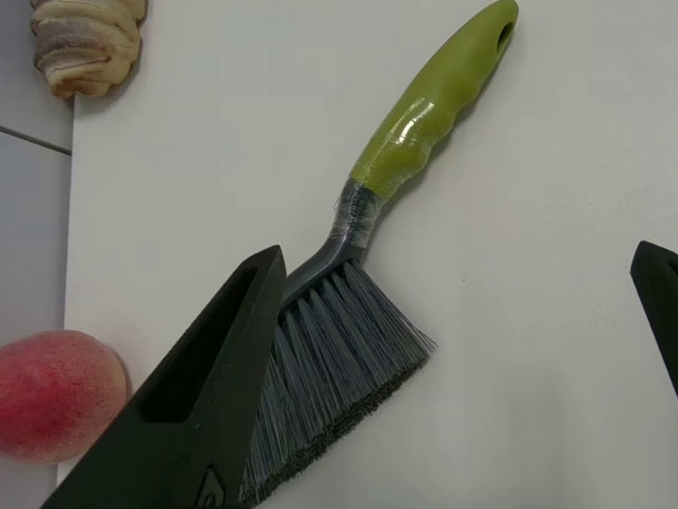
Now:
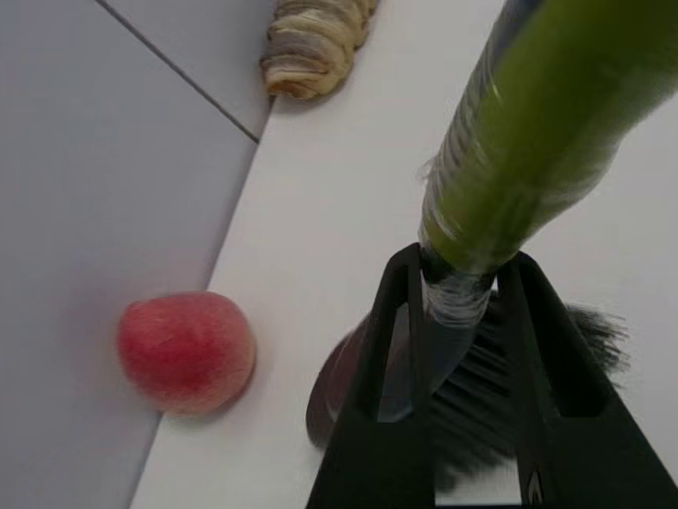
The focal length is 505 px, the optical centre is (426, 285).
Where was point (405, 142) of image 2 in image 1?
[217, 114]
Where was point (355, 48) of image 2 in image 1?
[137, 21]
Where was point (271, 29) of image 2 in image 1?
[32, 24]
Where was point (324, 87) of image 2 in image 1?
[114, 76]
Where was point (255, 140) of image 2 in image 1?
[66, 152]
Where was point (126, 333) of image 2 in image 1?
out of view
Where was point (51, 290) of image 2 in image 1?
out of view
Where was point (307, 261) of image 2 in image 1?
[156, 266]
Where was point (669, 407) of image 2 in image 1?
[522, 319]
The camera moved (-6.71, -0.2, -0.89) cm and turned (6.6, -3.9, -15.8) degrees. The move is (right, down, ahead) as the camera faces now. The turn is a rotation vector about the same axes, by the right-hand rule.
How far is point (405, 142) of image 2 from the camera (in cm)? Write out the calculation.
In image 1: (217, 114)
Lens distortion: small
Without the rotation = (217, 114) rotated by (-6.6, 3.9, 15.8) degrees = (306, 137)
Shift in x = 306 - 405 = -99 px
Pixels from centre = 306 - 426 = -120 px
Depth = (focal length * move right - pixels from centre * move ahead) / shift = (505 * (-6.71) - (-120) * (-0.89)) / (-99) = (-3388.55 - 106.8) / (-99) = -3495.35 / (-99) = 35.3 cm
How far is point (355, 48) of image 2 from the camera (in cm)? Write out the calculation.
In image 1: (137, 21)
Lens distortion: small
Without the rotation = (137, 21) rotated by (-6.6, 3.9, 15.8) degrees = (262, 40)
Shift in x = 262 - 355 = -93 px
Pixels from centre = 262 - 426 = -164 px
Depth = (focal length * move right - pixels from centre * move ahead) / shift = (505 * (-6.71) - (-164) * (-0.89)) / (-93) = (-3388.55 - 145.96) / (-93) = -3534.51 / (-93) = 38.0 cm
